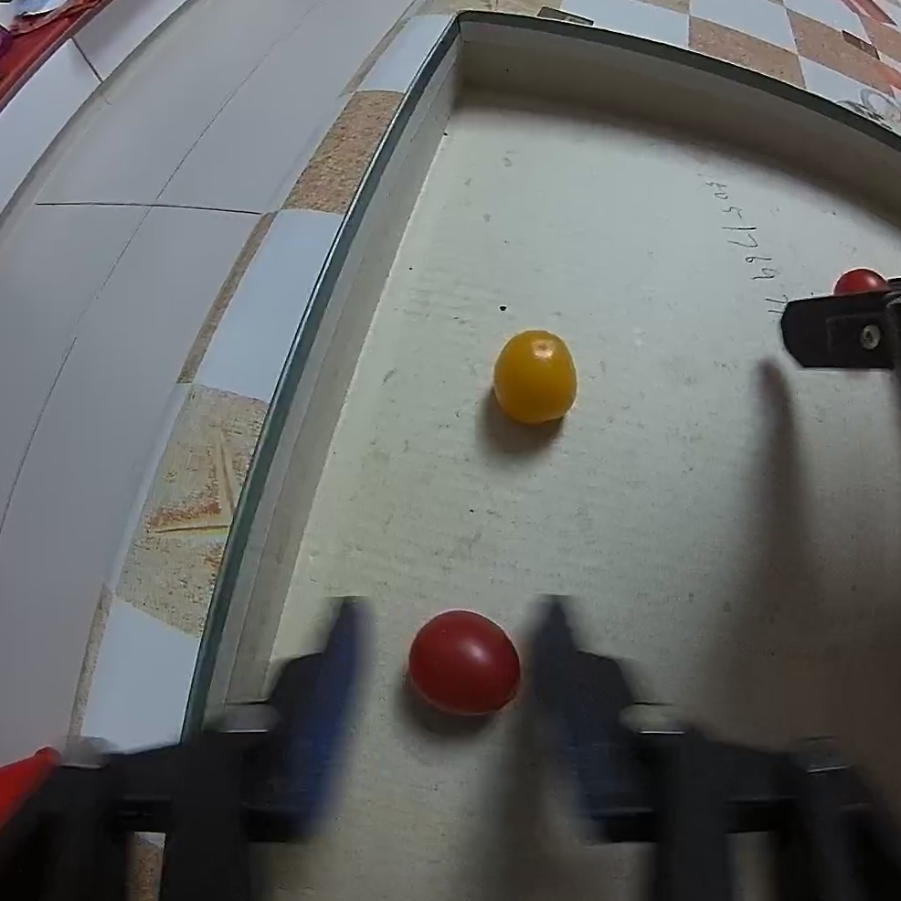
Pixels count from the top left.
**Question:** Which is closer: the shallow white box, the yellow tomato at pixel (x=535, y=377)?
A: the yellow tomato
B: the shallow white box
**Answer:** A

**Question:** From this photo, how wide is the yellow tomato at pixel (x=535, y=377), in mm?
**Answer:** 20 millimetres

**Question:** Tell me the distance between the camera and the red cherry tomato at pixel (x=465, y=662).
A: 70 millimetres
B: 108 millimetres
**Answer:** B

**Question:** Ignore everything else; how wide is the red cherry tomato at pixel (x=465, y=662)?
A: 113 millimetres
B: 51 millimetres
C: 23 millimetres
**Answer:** C

